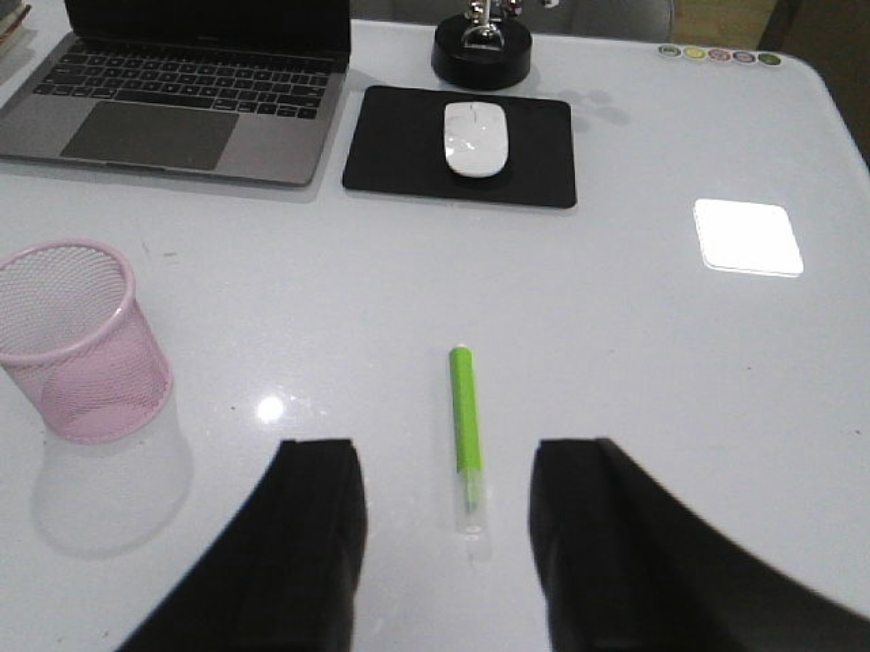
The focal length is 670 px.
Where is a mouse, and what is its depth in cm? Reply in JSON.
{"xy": [476, 125], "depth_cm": 61.6}
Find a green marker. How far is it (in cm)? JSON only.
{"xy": [469, 462], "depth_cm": 41.2}
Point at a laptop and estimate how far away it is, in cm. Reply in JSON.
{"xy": [222, 88], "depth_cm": 66.0}
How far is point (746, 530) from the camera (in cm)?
40.6
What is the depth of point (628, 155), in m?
0.635
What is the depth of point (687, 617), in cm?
7.1
